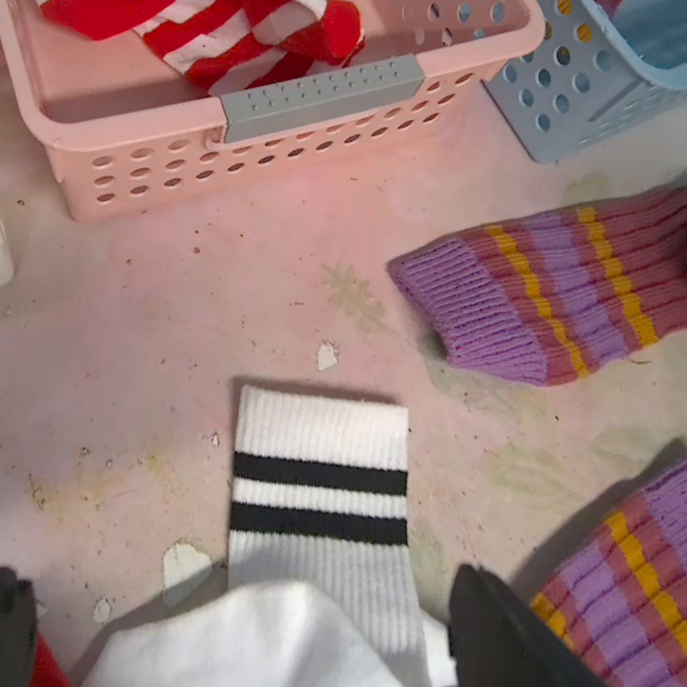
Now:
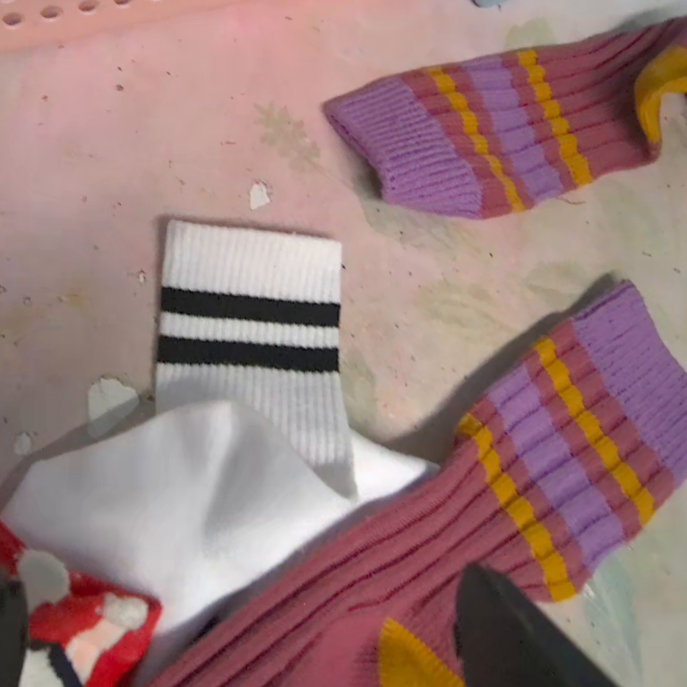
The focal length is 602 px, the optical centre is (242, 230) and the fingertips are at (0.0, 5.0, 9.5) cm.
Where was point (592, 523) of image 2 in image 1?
out of view
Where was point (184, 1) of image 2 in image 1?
[258, 171]
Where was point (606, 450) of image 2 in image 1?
[686, 637]
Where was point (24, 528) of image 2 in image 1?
out of view
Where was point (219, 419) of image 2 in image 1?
[293, 601]
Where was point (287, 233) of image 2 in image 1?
[355, 399]
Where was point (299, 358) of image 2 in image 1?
[368, 529]
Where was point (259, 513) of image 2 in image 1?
out of view
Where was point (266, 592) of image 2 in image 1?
out of view
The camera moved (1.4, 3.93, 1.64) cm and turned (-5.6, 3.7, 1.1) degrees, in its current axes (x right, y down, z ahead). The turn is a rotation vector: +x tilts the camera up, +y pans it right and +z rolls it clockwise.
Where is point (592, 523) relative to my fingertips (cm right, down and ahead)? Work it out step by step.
Same point in image 1: out of view, so can't triangulate
Depth ≈ 23.4 cm
Right of the camera ≈ 13.6 cm
Down from the camera ≈ 10.6 cm
Offset = (right, down, depth) - fingertips = (13.6, 10.6, 23.4) - (0.0, 5.0, 9.5) = (13.6, 5.6, 13.9) cm
Between the fingers? no
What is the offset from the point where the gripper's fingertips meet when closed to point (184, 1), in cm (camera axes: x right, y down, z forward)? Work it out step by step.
Same point in image 1: (258, 171)
Lens distortion: small, but non-square pixels can throw off triangulation
Depth ≈ 25.2 cm
Right of the camera ≈ -2.5 cm
Down from the camera ≈ -9.0 cm
Offset = (right, down, depth) - fingertips = (-2.5, -9.0, 25.2) - (0.0, 5.0, 9.5) = (-2.5, -14.0, 15.7) cm
Between the fingers? no
